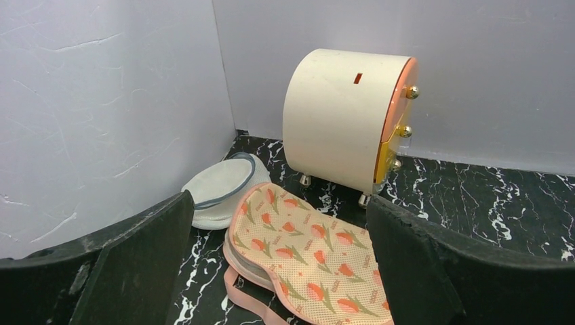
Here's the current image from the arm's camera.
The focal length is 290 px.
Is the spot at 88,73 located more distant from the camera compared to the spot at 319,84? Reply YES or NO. NO
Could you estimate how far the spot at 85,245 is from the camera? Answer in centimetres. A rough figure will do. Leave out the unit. 8
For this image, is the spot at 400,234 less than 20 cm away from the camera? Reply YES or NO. YES
